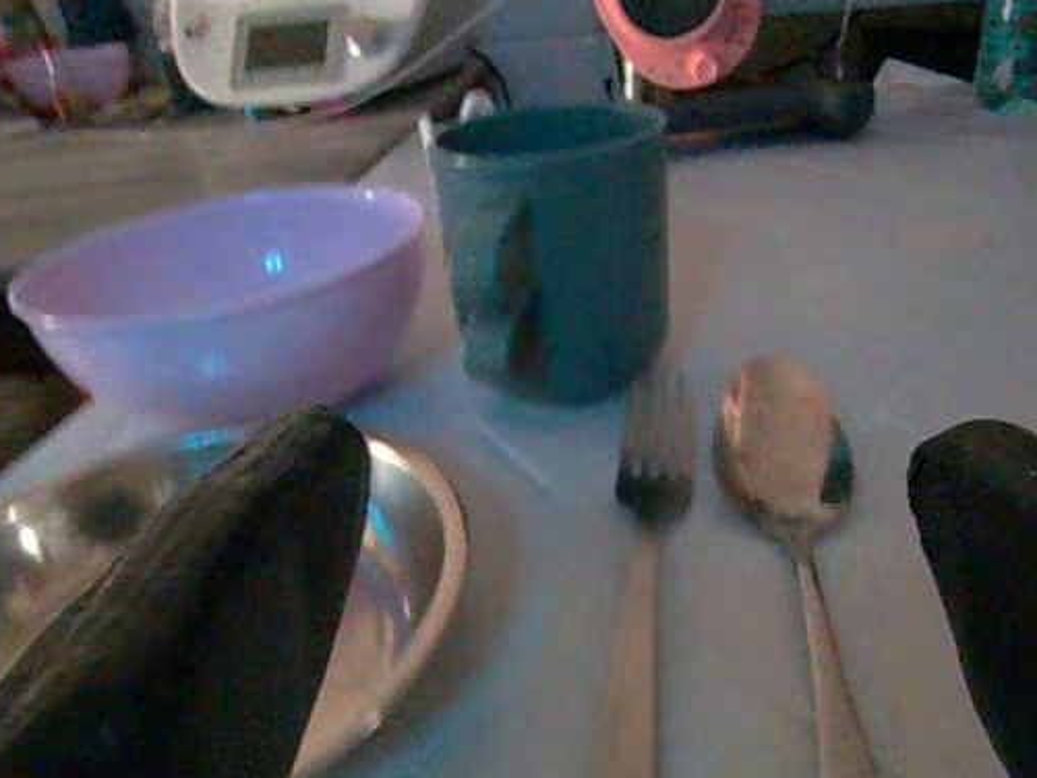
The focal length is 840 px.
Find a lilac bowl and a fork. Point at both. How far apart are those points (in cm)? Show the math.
Lilac bowl: at (255, 305), depth ≈ 23.7 cm
Fork: at (655, 466), depth ≈ 23.9 cm
Difference across the image ≈ 12.2 cm
Depth difference = 23.9 − 23.7 = 0.2 cm
Total distance = √(difference across the image² + depth difference²) = √(12.2² + 0.2²) = 12.2 cm
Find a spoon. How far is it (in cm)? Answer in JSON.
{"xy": [779, 443], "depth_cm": 23.1}
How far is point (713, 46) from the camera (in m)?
0.667
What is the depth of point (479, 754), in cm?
16.6
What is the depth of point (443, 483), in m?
0.210
